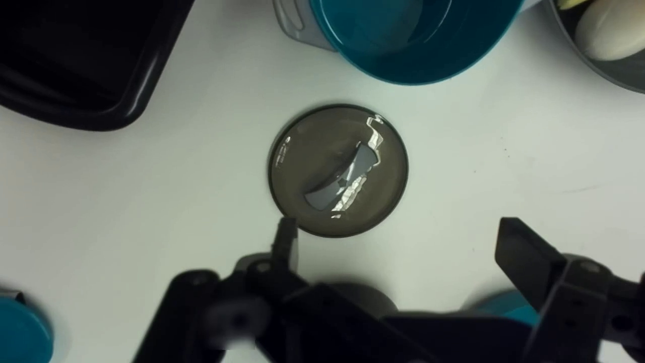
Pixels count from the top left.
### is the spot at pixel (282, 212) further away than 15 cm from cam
Yes

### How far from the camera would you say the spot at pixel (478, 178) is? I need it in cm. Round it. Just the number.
32

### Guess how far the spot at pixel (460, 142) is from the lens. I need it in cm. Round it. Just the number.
30

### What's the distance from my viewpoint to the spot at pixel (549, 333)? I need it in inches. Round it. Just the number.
3

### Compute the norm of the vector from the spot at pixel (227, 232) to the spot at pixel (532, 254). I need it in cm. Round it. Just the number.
24

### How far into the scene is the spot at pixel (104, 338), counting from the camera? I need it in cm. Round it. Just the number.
34

